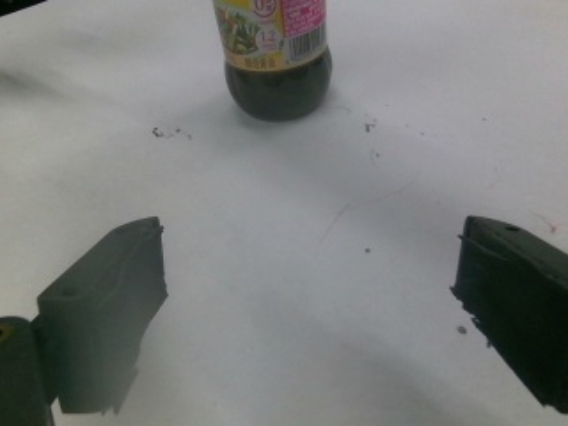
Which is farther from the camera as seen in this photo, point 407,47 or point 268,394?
point 407,47

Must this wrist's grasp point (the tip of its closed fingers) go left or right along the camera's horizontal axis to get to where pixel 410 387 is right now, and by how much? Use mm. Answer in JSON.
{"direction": "right", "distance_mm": 36}

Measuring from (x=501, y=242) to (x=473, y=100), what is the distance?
176mm

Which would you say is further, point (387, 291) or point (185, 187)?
point (185, 187)

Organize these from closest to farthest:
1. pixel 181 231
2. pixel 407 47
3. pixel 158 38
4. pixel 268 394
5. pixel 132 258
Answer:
pixel 132 258 < pixel 268 394 < pixel 181 231 < pixel 407 47 < pixel 158 38

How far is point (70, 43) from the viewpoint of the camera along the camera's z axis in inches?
14.13

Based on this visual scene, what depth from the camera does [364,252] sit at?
16.4cm

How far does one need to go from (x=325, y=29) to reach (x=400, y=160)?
8.3 cm

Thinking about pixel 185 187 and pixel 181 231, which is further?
pixel 185 187

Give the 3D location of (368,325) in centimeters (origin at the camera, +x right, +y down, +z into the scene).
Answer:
(3.1, 4.2, 14.2)

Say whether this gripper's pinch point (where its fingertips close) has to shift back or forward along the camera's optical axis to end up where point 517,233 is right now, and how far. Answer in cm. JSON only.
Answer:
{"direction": "back", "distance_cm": 2.8}

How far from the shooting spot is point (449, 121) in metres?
0.22

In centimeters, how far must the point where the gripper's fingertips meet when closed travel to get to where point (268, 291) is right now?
5.1

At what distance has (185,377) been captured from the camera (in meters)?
0.14

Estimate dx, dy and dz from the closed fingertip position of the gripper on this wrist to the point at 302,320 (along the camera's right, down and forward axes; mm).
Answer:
(1, 32, 34)

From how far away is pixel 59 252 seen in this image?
183mm

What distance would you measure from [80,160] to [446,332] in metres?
0.22

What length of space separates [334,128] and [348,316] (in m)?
0.12

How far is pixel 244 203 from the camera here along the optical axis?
0.627ft

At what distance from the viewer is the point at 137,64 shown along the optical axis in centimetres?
31.0

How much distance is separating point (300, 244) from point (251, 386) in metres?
0.06

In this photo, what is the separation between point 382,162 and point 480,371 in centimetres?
10.8

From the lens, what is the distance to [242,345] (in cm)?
14.2

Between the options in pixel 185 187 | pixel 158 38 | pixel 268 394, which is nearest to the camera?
pixel 268 394

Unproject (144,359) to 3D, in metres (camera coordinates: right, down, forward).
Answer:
(-0.052, 0.055, 0.143)

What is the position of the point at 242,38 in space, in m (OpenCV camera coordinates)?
(-0.021, -0.090, 0.197)

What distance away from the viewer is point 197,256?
172mm
